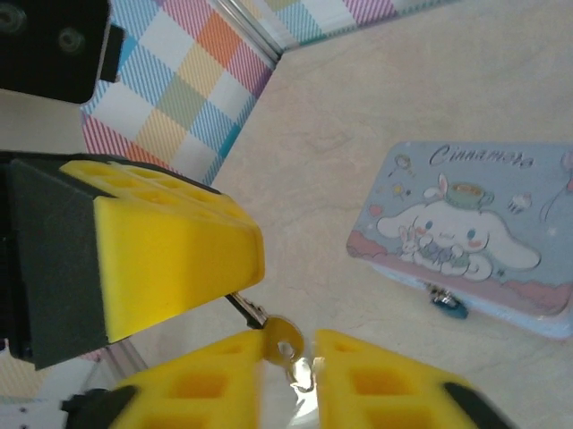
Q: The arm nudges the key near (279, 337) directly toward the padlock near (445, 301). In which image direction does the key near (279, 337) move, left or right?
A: right
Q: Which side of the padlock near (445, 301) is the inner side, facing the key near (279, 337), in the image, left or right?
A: left
